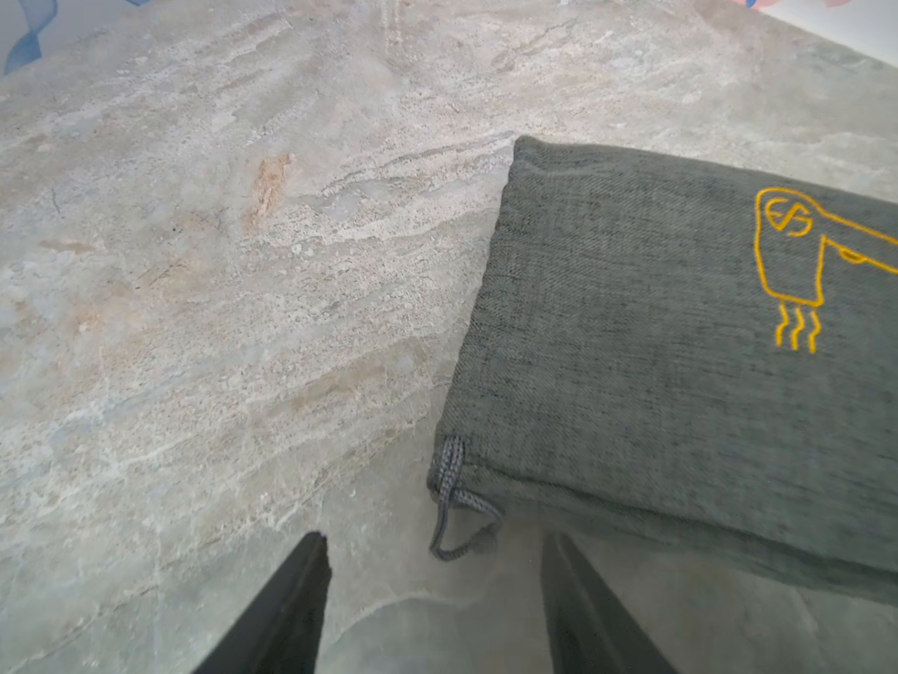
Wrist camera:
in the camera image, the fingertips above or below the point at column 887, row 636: above
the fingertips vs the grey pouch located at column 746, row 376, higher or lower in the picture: lower
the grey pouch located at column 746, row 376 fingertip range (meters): 0.12
